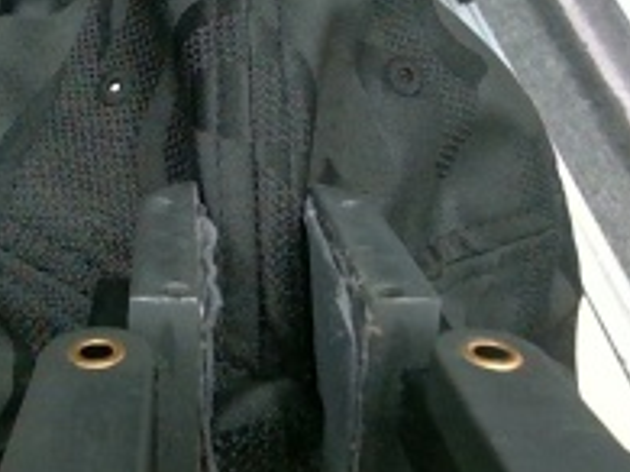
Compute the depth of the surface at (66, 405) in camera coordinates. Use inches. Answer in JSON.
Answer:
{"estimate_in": 2.5}
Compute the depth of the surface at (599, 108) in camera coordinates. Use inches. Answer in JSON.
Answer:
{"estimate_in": 58.1}
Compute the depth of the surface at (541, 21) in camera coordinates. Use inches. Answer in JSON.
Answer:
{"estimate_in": 59.5}
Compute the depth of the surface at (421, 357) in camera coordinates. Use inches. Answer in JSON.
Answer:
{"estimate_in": 3.3}
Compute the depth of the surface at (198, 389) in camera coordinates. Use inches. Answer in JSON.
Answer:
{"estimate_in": 3.2}
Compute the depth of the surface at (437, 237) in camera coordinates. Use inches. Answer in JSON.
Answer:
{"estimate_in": 5.7}
